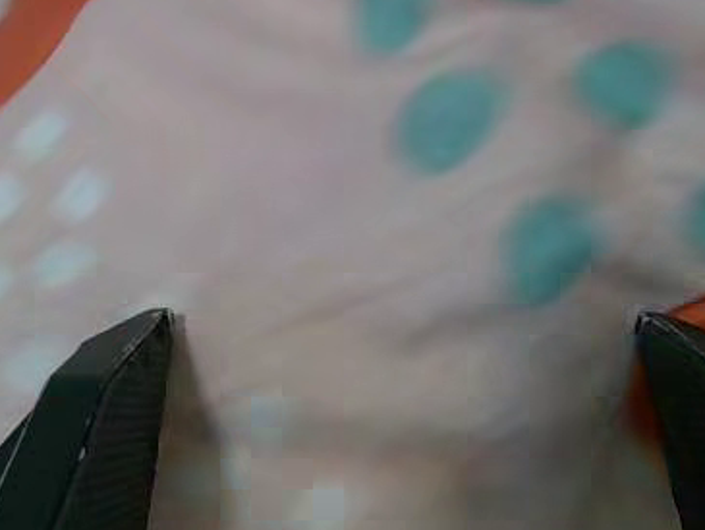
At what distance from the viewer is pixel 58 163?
127mm

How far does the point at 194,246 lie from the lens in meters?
0.113

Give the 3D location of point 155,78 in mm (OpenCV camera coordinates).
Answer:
(-31, -30, 123)

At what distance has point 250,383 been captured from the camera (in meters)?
0.106

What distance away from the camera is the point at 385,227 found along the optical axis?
0.102m

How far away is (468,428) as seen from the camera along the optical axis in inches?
3.89

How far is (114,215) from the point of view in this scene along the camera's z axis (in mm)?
119

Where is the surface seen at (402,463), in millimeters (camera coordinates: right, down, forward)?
(6, 25, 99)

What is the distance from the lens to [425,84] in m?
0.105

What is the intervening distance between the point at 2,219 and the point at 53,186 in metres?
0.011

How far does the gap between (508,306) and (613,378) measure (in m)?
0.019

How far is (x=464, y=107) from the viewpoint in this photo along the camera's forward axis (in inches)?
4.05

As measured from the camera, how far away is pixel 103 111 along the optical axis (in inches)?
4.96

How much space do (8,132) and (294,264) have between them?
64 mm

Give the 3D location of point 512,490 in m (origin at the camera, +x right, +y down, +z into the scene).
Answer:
(0.020, 0.028, 0.100)

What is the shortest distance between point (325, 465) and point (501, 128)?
0.049 m

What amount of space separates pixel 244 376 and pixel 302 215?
0.076 feet
